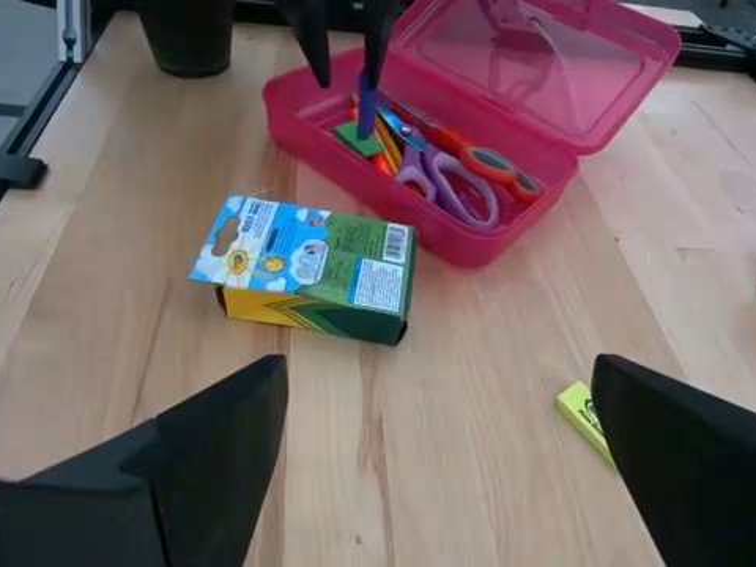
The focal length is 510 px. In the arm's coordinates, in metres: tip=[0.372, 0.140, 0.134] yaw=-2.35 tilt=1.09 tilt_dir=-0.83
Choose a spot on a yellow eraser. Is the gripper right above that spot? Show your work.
Yellow eraser: at (574, 402)
Where the gripper would land: (377, 551)
Offset right in the picture ≈ 0.104 m
Offset up in the picture ≈ 0.075 m
Picture right, in the arm's axes = (cos(yaw), sin(yaw)) = (cos(-2.35), sin(-2.35)) = (-0.703, -0.711)
Picture up, in the arm's axes = (-sin(yaw), cos(yaw)) = (0.711, -0.703)
Move = offset right × picture right + offset up × picture up = 0.104 × (-0.703, -0.711) + 0.075 × (0.711, -0.703) = (-0.020, -0.127) m
Goal = tip + move = (0.372, 0.140) + (-0.020, -0.127) = (0.352, 0.013) m
Distance to move = √((-0.020)² + (-0.127)²) = 0.129 m
Lined up (within 0.02 m)? 0.129 ≥ 0.02, so no
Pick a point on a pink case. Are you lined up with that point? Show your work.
Pink case: at (533, 73)
Where the gripper would land: (377, 551)
Offset right in the picture ≈ 0.119 m
Offset up in the picture ≈ 0.355 m
Picture right, in the arm's axes = (cos(yaw), sin(yaw)) = (cos(-2.35), sin(-2.35)) = (-0.703, -0.711)
Picture up, in the arm's axes = (-sin(yaw), cos(yaw)) = (0.711, -0.703)
Move = offset right × picture right + offset up × picture up = 0.119 × (-0.703, -0.711) + 0.355 × (0.711, -0.703) = (0.169, -0.334) m
Goal = tip + move = (0.372, 0.140) + (0.169, -0.334) = (0.541, -0.194) m
Distance to move = √(0.169² + (-0.334)²) = 0.374 m
Lined up (within 0.02 m)? 0.374 ≥ 0.02, so no
